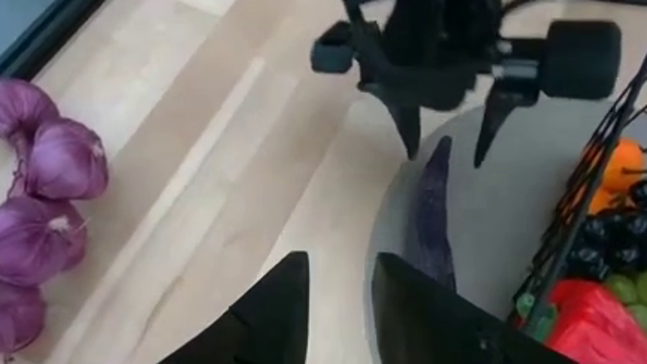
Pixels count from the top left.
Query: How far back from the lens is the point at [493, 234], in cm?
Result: 37.9 cm
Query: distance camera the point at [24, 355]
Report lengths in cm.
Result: 30.1 cm
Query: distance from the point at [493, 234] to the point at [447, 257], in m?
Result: 0.045 m
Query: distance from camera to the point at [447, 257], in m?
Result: 0.364 m
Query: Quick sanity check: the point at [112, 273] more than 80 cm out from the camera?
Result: no
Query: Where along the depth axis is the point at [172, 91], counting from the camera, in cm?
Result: 40.2 cm
